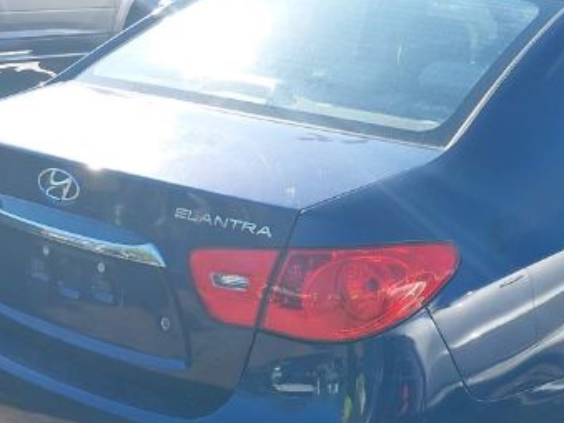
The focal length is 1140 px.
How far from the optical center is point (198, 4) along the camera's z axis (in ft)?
13.3

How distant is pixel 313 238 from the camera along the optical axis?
2507 millimetres

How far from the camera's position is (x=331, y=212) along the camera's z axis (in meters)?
2.55

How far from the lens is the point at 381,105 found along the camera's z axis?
3.15 meters

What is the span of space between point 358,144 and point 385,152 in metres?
0.10

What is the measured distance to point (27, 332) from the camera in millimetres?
2997

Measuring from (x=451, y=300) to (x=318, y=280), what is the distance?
13.1 inches

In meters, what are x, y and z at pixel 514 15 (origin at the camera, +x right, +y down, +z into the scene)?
(0.68, -0.57, 3.35)

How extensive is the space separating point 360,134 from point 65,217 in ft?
2.55

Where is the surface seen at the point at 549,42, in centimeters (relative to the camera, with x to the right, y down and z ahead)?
(75, -47, 317)

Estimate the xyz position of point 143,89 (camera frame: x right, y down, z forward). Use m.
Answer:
(-0.41, -0.36, 3.50)

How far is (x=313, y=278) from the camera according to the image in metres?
2.50

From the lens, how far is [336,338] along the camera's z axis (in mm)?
2493

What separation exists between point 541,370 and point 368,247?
0.63 m

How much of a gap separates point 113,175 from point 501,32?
4.00ft

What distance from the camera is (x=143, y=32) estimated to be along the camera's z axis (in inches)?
157

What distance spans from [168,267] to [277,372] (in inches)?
14.1

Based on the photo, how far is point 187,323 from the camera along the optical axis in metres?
2.65
